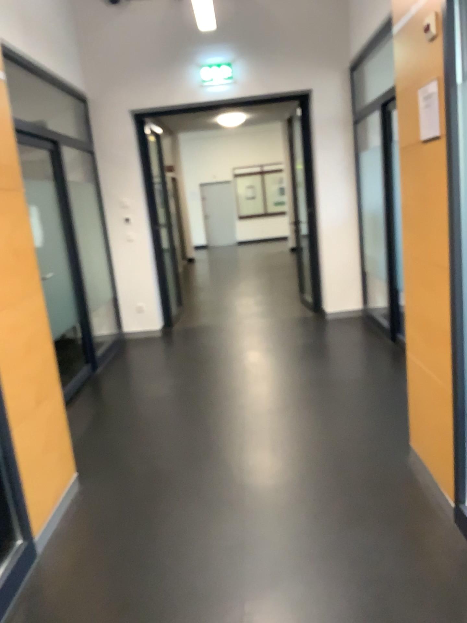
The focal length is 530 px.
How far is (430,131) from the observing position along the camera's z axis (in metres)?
2.03

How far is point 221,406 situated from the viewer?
373 cm

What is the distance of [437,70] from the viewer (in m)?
1.90

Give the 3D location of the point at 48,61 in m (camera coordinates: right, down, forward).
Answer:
(-1.54, -2.06, 4.35)

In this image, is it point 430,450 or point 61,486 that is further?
point 61,486

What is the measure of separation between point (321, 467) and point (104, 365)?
273 centimetres

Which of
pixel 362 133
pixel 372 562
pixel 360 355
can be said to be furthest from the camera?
pixel 362 133

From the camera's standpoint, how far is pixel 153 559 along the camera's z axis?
2.19 metres

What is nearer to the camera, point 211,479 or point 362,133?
point 211,479

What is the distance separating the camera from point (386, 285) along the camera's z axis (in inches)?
184

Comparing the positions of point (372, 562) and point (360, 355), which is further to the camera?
point (360, 355)

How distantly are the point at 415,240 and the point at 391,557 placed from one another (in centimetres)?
131

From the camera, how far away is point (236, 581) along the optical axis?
2.01m

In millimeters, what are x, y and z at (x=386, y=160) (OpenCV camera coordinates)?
(1218, -1192, 4211)

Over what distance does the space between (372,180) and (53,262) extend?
2.85 meters

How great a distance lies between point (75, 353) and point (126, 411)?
1262mm

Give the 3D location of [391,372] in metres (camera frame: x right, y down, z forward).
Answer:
(1.19, 0.48, 4.00)

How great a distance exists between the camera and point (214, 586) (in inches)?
78.7

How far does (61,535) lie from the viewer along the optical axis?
2414mm

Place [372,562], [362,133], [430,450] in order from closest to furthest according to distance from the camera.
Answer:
[372,562]
[430,450]
[362,133]

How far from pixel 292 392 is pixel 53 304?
2.33 m

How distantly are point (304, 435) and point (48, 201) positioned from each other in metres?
2.78

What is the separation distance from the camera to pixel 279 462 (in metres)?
2.86
